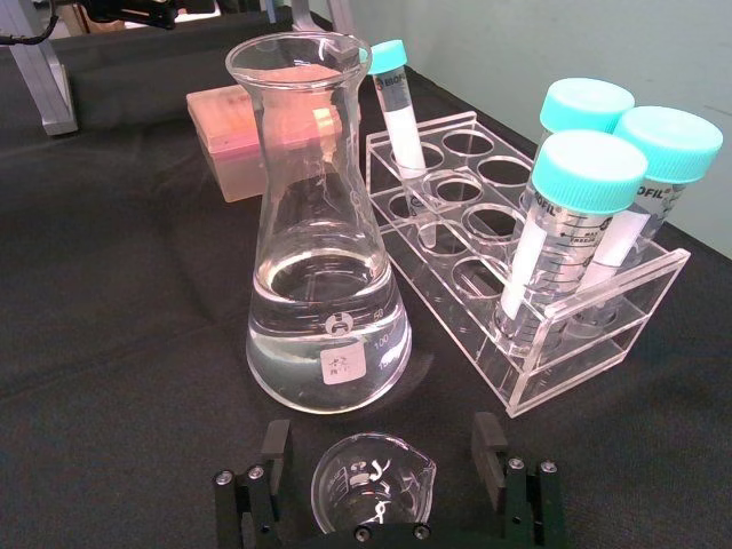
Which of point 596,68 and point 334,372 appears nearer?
point 334,372

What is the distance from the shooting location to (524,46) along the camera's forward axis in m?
0.711

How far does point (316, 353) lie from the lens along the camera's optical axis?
190mm

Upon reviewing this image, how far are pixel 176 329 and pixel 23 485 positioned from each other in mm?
95

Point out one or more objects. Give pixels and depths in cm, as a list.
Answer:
- black bench (114, 286): 27.9 cm

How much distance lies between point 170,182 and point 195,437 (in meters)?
0.228

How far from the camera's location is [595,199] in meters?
0.144

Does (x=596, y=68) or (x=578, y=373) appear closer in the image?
(x=578, y=373)

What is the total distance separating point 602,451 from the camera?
0.204 m

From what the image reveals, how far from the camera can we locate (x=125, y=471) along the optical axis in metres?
0.197

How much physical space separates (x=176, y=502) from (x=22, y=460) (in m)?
0.078

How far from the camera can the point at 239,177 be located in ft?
1.094

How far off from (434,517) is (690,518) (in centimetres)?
10.5

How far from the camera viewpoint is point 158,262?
0.966 feet

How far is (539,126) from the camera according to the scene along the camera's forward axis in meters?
0.744

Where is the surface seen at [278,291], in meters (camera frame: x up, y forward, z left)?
(-0.006, 0.179, 0.034)

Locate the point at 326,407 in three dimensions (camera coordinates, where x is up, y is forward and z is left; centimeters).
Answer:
(-6.2, 21.0, 1.7)

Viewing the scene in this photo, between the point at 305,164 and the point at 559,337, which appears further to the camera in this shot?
the point at 559,337
